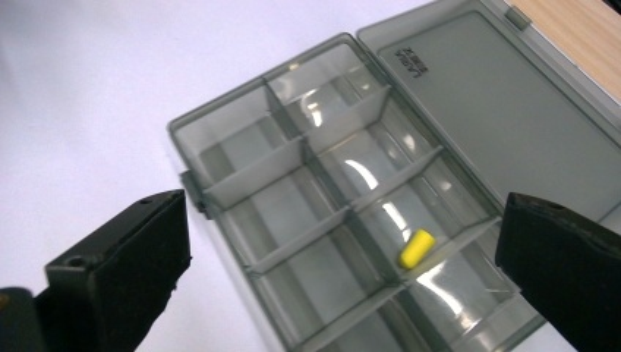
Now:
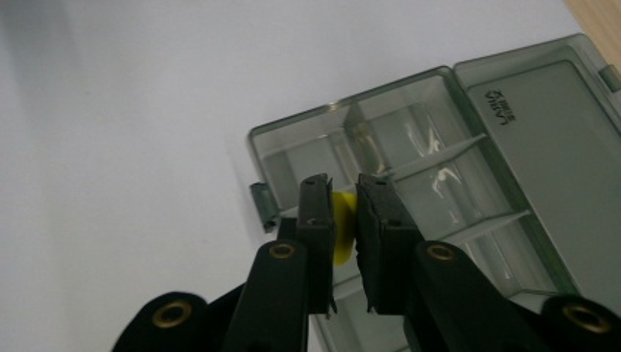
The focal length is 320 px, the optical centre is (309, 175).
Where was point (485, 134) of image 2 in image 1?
[391, 85]
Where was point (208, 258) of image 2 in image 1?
hidden
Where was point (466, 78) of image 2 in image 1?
[373, 42]
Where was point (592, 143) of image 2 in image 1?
[510, 79]
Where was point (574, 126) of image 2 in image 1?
[491, 67]
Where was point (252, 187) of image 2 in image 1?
[182, 178]
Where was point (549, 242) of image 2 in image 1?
[469, 171]
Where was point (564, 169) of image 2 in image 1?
[488, 107]
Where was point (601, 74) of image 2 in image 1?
[507, 16]
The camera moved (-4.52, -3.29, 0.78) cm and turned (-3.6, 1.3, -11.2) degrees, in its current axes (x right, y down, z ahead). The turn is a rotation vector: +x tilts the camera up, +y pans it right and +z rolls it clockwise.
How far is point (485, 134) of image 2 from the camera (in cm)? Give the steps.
Same point in image 1: (391, 85)
Lens distortion: small
Corrected for the turn = (391, 85) rotated by (3.6, -1.3, 11.2) degrees = (403, 81)
Parallax in x = 403 - 485 = -82 px
Pixels from centre = 403 - 309 = 94 px
Depth = (focal length × move right - pixels from centre × move ahead) / parallax = (320 × (-4.52) - 94 × 0.78) / (-82) = (-1446.4 - 73.32) / (-82) = -1519.72 / (-82) = 18.5 cm
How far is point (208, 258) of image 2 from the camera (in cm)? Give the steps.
Same point in image 1: hidden, so can't triangulate
Depth ≈ 19.6 cm
